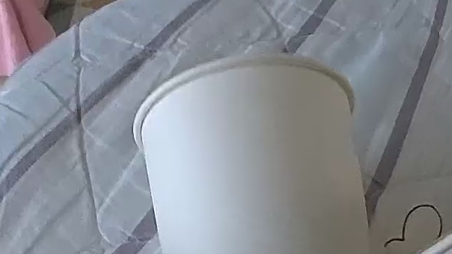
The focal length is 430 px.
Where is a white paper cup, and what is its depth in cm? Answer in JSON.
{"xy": [246, 143], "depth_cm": 10.4}
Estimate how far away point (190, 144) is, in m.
0.110
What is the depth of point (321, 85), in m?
0.113
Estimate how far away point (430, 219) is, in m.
0.160
